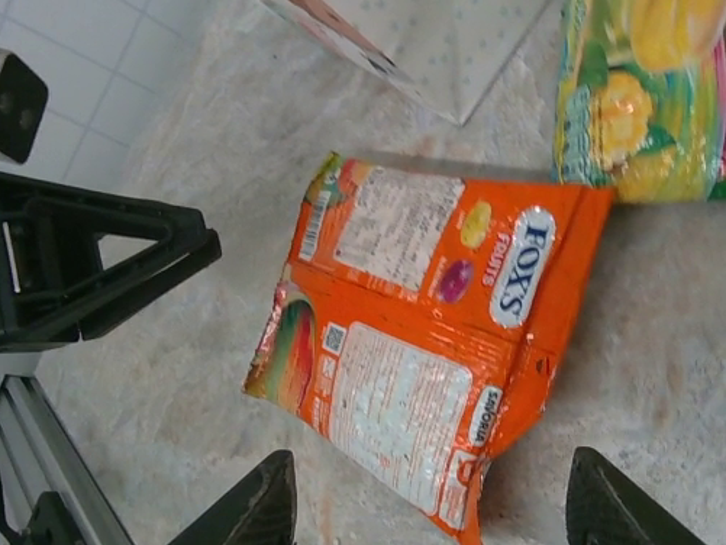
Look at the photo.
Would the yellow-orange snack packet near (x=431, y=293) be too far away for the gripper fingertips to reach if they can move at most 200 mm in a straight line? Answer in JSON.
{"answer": false}
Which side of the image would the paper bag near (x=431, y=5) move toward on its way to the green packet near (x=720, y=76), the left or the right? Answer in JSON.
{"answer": "right"}
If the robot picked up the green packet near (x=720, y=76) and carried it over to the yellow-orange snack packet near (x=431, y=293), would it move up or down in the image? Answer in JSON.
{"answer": "down"}
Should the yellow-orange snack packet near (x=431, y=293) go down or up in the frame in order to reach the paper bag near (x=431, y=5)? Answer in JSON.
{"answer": "up"}
